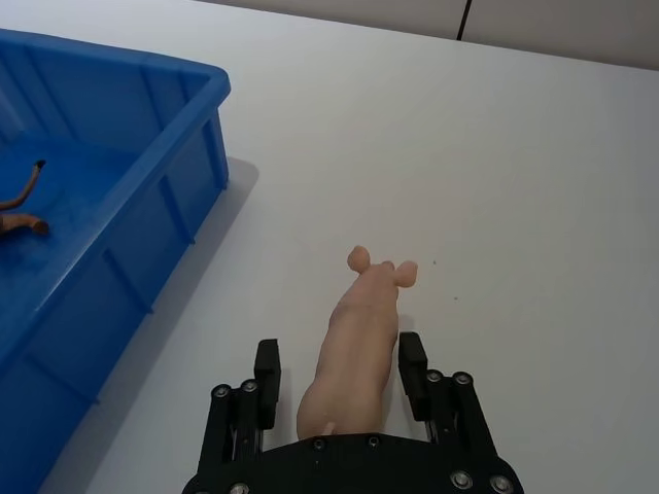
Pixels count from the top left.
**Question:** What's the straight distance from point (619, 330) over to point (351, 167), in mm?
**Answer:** 185

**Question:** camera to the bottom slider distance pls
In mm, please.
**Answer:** not in the image

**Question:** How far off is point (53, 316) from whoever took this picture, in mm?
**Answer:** 133

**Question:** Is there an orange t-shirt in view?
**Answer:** nope

